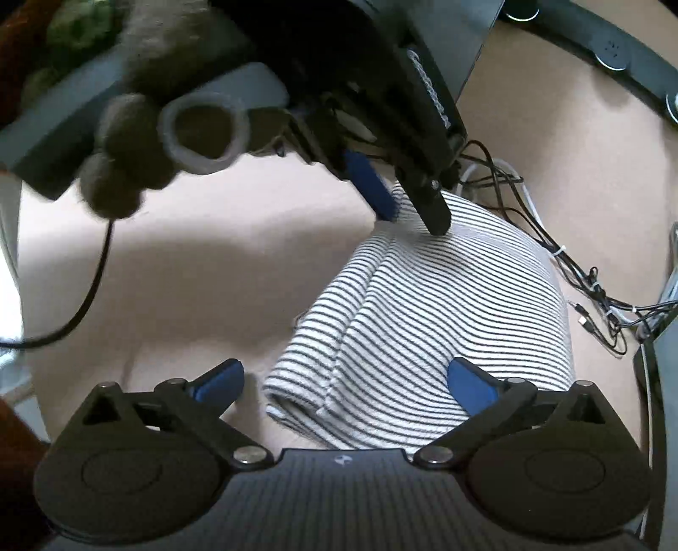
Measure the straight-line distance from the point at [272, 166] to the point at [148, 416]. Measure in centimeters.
30.2
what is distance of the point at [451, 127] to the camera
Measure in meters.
0.096
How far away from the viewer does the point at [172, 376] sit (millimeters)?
137
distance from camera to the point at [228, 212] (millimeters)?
241
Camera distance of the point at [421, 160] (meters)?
0.110
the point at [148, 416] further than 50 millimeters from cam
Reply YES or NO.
YES
